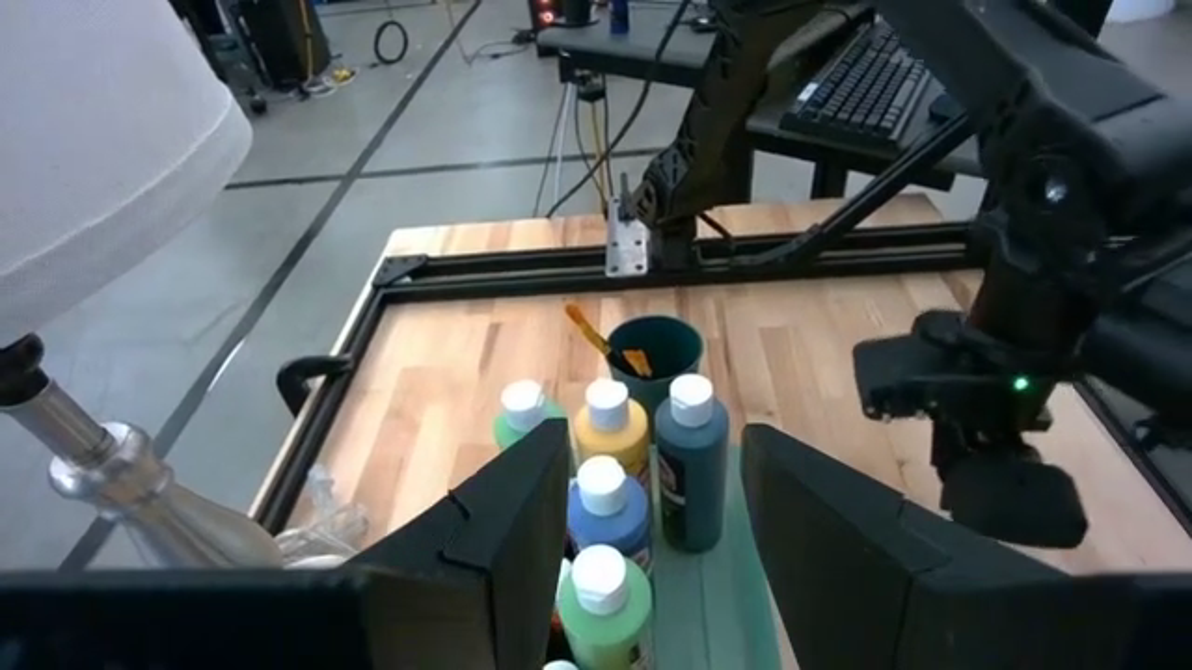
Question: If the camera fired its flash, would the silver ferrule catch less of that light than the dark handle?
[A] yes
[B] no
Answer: B

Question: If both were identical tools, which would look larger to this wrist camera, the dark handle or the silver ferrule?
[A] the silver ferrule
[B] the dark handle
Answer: A

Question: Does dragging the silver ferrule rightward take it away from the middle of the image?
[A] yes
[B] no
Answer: B

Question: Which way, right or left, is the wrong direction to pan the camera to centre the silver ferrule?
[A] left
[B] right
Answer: B

